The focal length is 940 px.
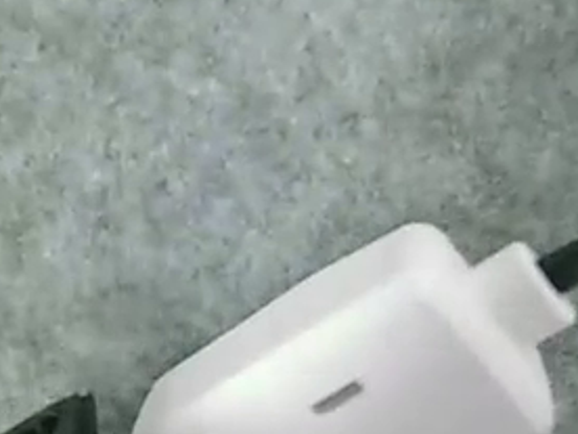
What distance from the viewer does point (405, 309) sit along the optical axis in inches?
4.76

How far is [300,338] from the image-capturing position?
122 millimetres

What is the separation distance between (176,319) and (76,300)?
0.015 meters

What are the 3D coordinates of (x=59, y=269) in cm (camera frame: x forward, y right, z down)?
(13.2, -3.3, 0.7)

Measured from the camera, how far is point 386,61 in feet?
0.488

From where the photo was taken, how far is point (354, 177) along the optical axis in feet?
0.479

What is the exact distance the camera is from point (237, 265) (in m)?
0.140

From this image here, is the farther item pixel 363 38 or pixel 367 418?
pixel 363 38

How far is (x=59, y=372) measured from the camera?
131mm

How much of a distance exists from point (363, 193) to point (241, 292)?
0.024m

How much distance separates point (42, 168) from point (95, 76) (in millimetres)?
15

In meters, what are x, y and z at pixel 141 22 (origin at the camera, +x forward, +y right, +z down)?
(0.138, -0.022, -0.028)

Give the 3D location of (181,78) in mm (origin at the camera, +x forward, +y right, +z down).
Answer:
(139, -16, -20)

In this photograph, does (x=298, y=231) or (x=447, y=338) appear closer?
(x=447, y=338)

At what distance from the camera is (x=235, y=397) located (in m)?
0.122

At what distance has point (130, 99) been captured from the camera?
0.449 ft

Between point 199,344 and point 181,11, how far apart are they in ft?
0.161

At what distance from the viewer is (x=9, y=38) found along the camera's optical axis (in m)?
0.132

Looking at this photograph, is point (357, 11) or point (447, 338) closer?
point (447, 338)

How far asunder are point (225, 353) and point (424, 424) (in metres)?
0.028
